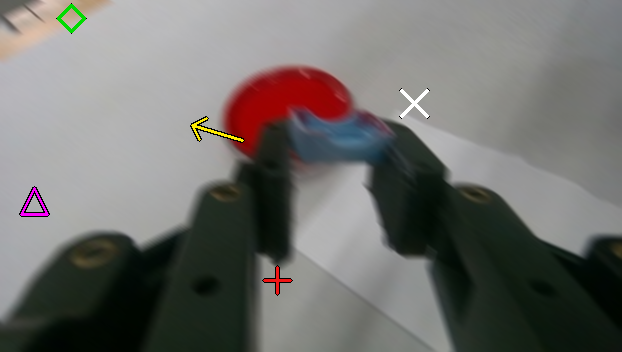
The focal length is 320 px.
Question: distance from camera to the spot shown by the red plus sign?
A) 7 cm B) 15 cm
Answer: B

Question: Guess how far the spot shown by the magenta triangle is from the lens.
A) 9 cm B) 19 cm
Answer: B

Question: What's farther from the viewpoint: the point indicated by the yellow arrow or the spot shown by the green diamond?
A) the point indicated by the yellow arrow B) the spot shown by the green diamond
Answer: B

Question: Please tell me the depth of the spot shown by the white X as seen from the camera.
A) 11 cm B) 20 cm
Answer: B

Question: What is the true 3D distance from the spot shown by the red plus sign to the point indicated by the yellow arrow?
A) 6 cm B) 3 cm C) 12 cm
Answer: C

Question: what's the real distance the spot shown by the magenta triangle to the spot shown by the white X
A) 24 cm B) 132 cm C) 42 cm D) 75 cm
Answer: A

